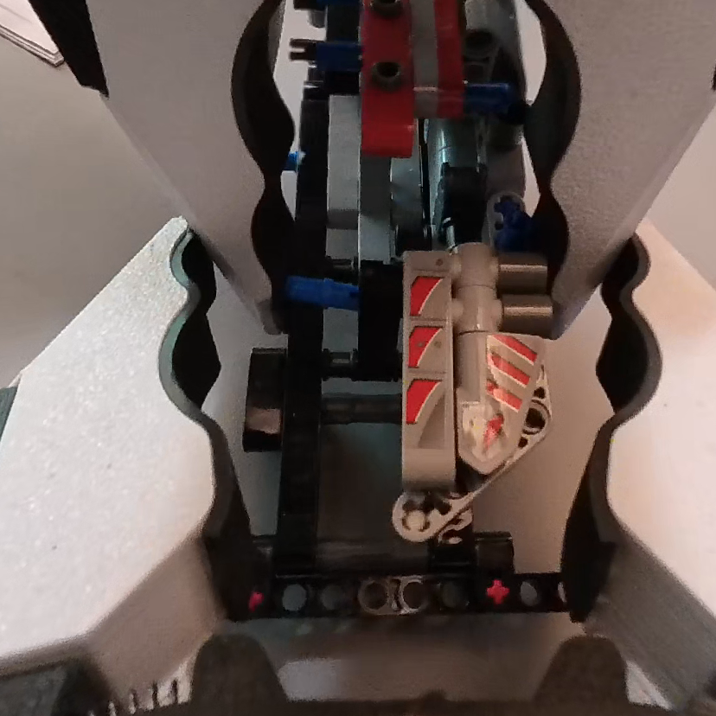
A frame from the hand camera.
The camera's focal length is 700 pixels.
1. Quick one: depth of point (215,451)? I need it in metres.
0.082
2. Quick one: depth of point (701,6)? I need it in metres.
0.078
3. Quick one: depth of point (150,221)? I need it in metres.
0.202
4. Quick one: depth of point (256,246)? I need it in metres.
0.117
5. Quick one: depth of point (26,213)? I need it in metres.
0.202
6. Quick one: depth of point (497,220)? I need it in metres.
0.125
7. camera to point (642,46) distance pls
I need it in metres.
0.083
